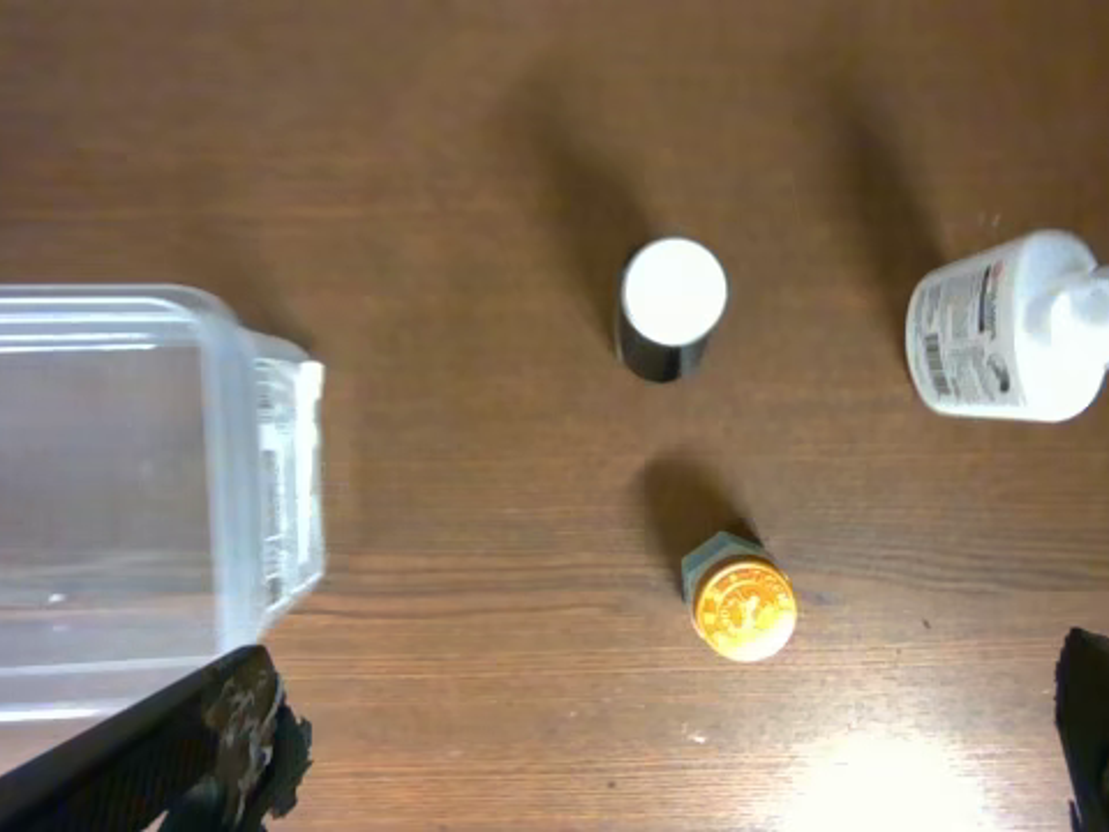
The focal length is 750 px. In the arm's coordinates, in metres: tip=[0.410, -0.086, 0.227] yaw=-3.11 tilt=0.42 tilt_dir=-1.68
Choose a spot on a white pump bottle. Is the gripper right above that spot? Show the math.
White pump bottle: pixel (1038, 336)
Where the gripper would land: (607, 486)
Gap right in the image ≈ 0.133 m
Gap up in the image ≈ 0.058 m
Image right, in the arm's axes = (cos(yaw), sin(yaw)) = (cos(-3.11), sin(-3.11)) = (-1.000, -0.032)
Image up, in the arm's axes = (-sin(yaw), cos(yaw)) = (0.032, -1.000)
Move = gap right × image right + gap up × image up = 0.133 × (-1.000, -0.032) + 0.058 × (0.032, -1.000) = (-0.131, -0.062) m
New position = tip + move = (0.410, -0.086) + (-0.131, -0.062) = (0.279, -0.148) m
Distance to move = √((-0.131)² + (-0.062)²) = 0.145 m
Lined up (within 0.02 m)? 0.145 ≥ 0.02, so no
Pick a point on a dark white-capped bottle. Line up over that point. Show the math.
Dark white-capped bottle: pixel (668, 306)
Where the gripper would land: (607, 486)
Gap right in the image ≈ 0.015 m
Gap up in the image ≈ 0.065 m
Image right, in the arm's axes = (cos(yaw), sin(yaw)) = (cos(-3.11), sin(-3.11)) = (-1.000, -0.032)
Image up, in the arm's axes = (-sin(yaw), cos(yaw)) = (0.032, -1.000)
Move = gap right × image right + gap up × image up = 0.015 × (-1.000, -0.032) + 0.065 × (0.032, -1.000) = (-0.013, -0.065) m
New position = tip + move = (0.410, -0.086) + (-0.013, -0.065) = (0.397, -0.151) m
Distance to move = √((-0.013)² + (-0.065)²) = 0.066 m
Lined up already (within 0.02 m)? 0.066 ≥ 0.02, so no
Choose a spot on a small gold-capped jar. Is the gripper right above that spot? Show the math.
Small gold-capped jar: pixel (738, 604)
Where the gripper would land: (607, 486)
Gap right in the image ≈ 0.048 m
Gap up in the image ≈ -0.040 m
Image right, in the arm's axes = (cos(yaw), sin(yaw)) = (cos(-3.11), sin(-3.11)) = (-1.000, -0.032)
Image up, in the arm's axes = (-sin(yaw), cos(yaw)) = (0.032, -1.000)
Move = gap right × image right + gap up × image up = 0.048 × (-1.000, -0.032) + (-0.040) × (0.032, -1.000) = (-0.049, 0.038) m
New position = tip + move = (0.410, -0.086) + (-0.049, 0.038) = (0.361, -0.048) m
Distance to move = √((-0.049)² + 0.038²) = 0.062 m
Lined up (within 0.02 m)? 0.062 ≥ 0.02, so no
